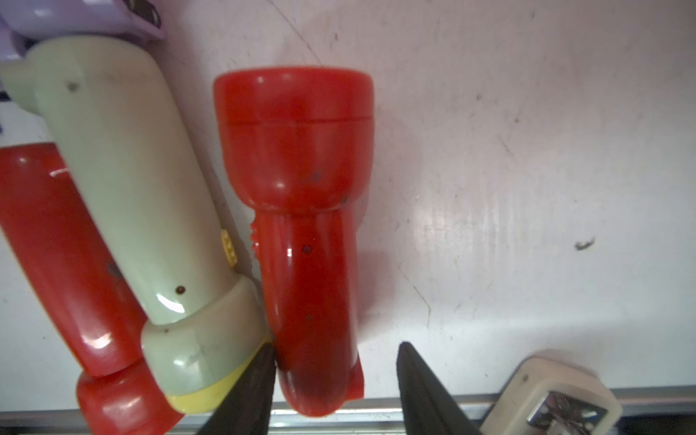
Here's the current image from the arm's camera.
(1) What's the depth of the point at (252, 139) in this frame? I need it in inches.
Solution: 2.4 in
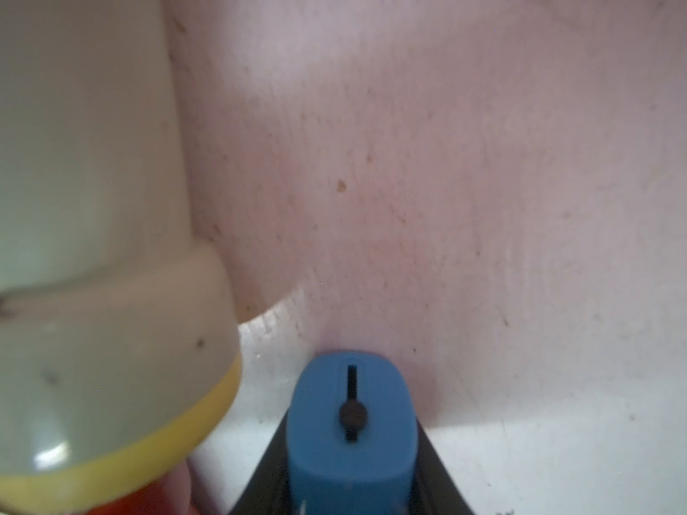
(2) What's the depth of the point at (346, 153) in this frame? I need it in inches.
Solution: 2.6 in
